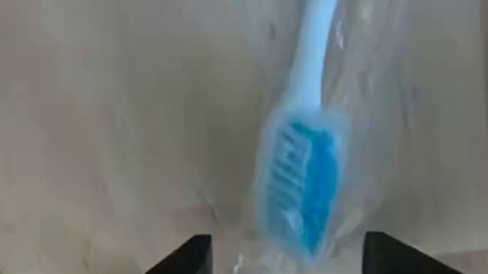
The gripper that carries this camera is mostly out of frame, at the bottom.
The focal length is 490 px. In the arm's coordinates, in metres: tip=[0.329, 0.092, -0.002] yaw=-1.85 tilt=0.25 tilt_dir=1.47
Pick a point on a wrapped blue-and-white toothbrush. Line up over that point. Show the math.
Wrapped blue-and-white toothbrush: at (301, 174)
Spot straight below the gripper: (300, 250)
Error right in the image ~ 0.000 m
Error up in the image ~ 0.020 m
Image right, in the arm's axes = (cos(yaw), sin(yaw)) = (cos(-1.85), sin(-1.85)) = (-0.276, -0.961)
Image up, in the arm's axes = (-sin(yaw), cos(yaw)) = (0.961, -0.276)
Move = error right * image right + error up * image up = 0.000 * (-0.276, -0.961) + 0.020 * (0.961, -0.276) = (0.019, -0.006) m
New position = tip + move = (0.329, 0.092) + (0.019, -0.006) = (0.348, 0.086) m
Length of the move = sqrt(0.019**2 + (-0.006)**2) = 0.01992 m
Already lined up (within 0.02 m)? 0.01992 < 0.02, so yes
